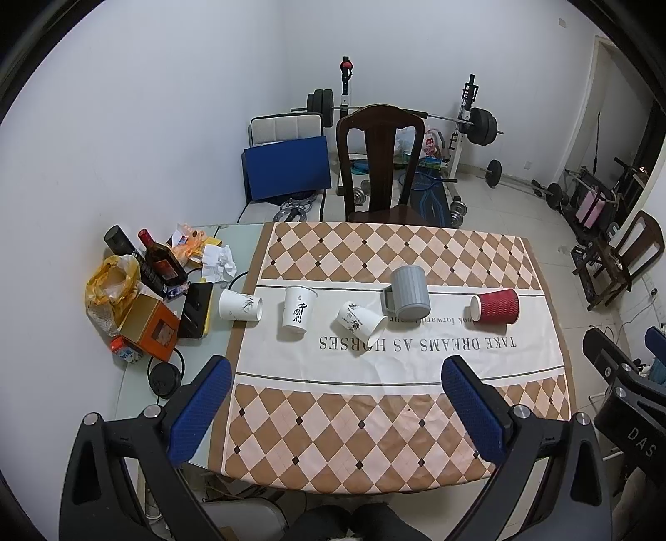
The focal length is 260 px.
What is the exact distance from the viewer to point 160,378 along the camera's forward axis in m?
0.433

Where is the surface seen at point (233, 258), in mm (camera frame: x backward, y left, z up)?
(-649, 275, 63)

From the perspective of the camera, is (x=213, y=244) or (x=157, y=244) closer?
(x=157, y=244)

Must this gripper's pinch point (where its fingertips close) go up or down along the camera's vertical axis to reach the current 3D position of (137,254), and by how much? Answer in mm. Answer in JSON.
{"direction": "up", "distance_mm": 99}

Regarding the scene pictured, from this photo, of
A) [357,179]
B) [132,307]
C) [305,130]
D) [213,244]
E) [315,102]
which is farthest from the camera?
[357,179]

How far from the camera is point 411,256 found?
0.638m

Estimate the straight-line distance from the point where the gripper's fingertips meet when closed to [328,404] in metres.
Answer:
0.365

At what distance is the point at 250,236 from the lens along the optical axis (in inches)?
27.33

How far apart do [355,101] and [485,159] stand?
54.78 inches

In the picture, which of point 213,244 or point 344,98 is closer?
point 213,244

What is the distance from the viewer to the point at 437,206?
5.311 ft

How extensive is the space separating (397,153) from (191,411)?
84.58 inches

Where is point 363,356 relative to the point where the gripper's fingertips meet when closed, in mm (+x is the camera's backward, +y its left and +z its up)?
(-362, -57, -116)

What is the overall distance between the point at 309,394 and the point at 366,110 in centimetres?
100.7

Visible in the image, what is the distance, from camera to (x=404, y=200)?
1.227m

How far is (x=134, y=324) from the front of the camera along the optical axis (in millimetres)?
406

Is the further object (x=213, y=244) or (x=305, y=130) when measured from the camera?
(x=305, y=130)

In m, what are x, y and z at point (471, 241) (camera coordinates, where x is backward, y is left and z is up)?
(-0.669, -0.403, 0.120)

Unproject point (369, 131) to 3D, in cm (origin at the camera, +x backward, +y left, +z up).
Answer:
(-92.8, -14.4, 63.1)

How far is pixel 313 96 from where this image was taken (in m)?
1.420

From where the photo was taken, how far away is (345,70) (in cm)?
132.8

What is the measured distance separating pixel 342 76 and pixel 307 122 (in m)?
0.777

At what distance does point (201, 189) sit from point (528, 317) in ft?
3.639

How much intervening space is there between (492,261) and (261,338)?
2.099 feet

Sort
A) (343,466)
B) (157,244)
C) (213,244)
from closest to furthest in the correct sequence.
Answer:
(343,466) < (157,244) < (213,244)

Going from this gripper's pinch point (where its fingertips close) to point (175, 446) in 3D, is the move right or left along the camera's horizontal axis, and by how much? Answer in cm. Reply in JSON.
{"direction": "left", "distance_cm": 5.3}

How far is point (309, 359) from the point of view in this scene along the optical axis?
1.613 feet
